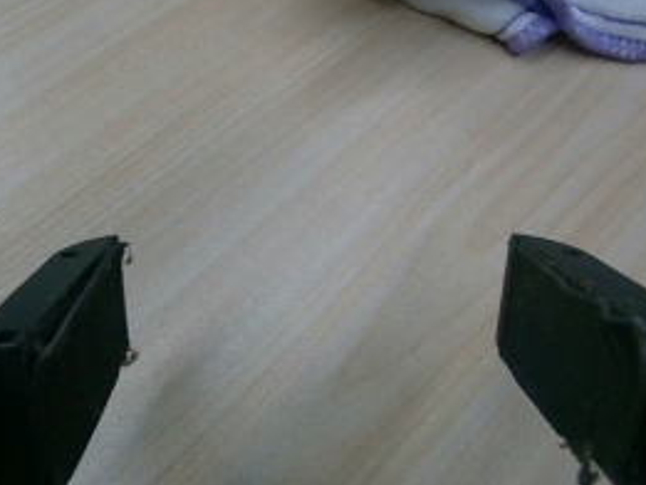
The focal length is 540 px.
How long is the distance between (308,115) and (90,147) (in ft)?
0.21

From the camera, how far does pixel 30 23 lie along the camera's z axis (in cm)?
16.7

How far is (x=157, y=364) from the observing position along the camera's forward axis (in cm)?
11.8

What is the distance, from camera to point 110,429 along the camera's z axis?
111mm

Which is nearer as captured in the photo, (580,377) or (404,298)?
(580,377)

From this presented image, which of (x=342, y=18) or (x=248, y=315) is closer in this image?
(x=248, y=315)

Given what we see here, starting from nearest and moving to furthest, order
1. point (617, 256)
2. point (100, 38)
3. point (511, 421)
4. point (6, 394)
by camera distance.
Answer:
point (6, 394), point (511, 421), point (617, 256), point (100, 38)

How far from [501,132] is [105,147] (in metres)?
0.11

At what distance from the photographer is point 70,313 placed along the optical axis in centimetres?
7.2

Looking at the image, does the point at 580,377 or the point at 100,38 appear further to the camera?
the point at 100,38

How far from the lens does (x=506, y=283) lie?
3.84 inches

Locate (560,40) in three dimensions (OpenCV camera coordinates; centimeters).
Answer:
(7.7, -6.6, 18.1)

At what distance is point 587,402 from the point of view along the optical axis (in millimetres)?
78

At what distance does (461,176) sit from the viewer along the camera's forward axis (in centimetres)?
15.1

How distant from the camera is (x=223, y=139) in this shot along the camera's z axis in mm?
150

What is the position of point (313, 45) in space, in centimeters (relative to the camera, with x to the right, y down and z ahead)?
(-0.3, -6.3, 17.1)

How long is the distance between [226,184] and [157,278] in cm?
3.2

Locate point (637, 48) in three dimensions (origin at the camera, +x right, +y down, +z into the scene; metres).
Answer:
(0.099, -0.062, 0.177)

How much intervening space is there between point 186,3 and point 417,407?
0.15 meters

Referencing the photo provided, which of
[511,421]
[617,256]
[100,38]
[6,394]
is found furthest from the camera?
[100,38]

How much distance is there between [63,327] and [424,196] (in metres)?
0.10

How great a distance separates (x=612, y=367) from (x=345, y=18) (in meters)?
0.14

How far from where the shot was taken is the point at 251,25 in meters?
0.17
